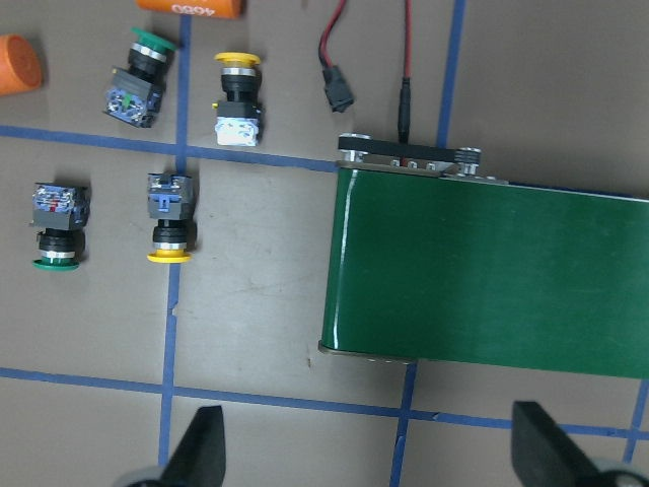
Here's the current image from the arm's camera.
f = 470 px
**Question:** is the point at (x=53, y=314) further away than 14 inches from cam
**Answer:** Yes.

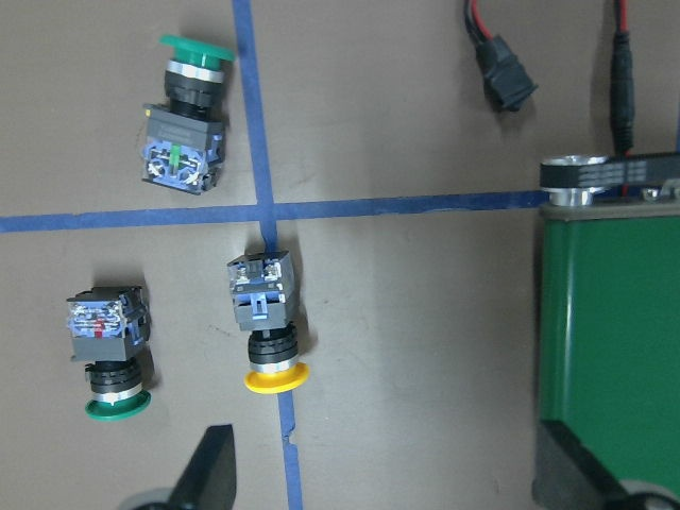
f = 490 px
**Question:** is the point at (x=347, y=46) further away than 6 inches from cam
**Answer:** Yes.

